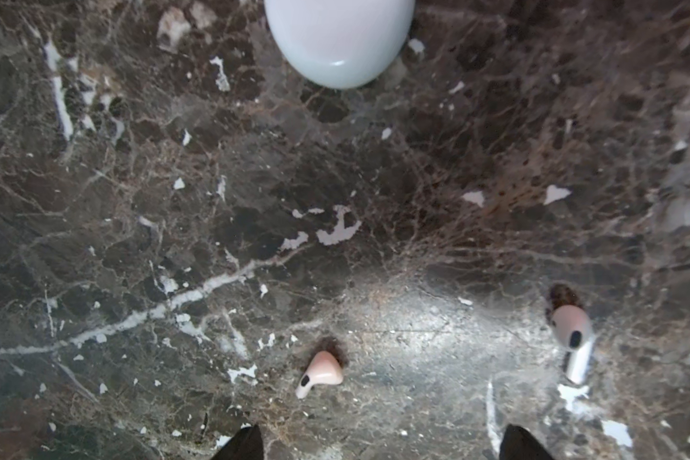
Q1. If a robot misplaced the white bud at (572, 341) onto the pink bud at (321, 373)'s location, which direction in the image fixes it, right or left? Format: JSON
A1. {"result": "right"}

Q2. After a left-right flip of the picture, where would the pink bud at (321, 373) sit relative to the white bud at (572, 341): left or right? Format: JSON
A2. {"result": "right"}

